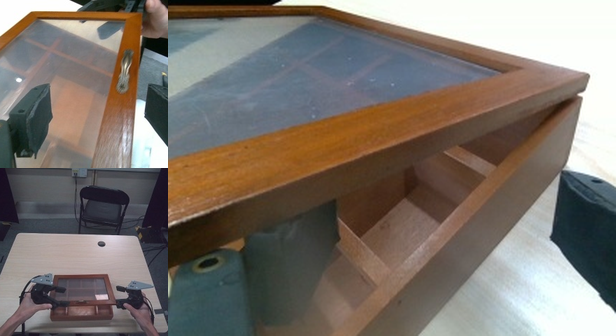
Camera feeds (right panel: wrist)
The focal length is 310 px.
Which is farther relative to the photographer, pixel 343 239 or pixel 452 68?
pixel 452 68

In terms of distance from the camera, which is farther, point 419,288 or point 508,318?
point 508,318

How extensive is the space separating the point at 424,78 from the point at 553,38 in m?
0.18

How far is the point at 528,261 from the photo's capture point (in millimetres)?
158

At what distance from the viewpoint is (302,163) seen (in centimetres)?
7.5

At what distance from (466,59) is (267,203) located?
16.5cm

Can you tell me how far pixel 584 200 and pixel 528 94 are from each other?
0.06 meters

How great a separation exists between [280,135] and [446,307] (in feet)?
0.39

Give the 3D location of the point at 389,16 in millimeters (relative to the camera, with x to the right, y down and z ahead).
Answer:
(-3, -196, 406)

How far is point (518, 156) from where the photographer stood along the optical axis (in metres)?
0.14

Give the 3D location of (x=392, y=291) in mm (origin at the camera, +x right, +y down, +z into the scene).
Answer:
(0, 44, 112)

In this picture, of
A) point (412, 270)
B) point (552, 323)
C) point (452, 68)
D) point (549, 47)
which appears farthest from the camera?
point (549, 47)

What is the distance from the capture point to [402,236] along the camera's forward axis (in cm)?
18.4

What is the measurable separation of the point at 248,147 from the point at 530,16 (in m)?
0.34

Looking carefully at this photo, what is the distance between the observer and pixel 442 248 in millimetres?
120

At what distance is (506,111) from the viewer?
11.4 cm

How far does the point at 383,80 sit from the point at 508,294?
134 millimetres

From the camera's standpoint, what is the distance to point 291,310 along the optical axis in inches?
2.78

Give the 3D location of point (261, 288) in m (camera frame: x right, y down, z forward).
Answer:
(-0.028, 0.026, 0.069)

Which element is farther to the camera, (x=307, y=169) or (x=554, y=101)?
(x=554, y=101)

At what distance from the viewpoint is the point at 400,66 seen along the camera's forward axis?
0.20 m

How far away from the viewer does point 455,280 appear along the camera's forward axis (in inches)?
5.82

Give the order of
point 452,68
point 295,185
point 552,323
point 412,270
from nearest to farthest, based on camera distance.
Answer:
point 295,185 < point 412,270 < point 552,323 < point 452,68
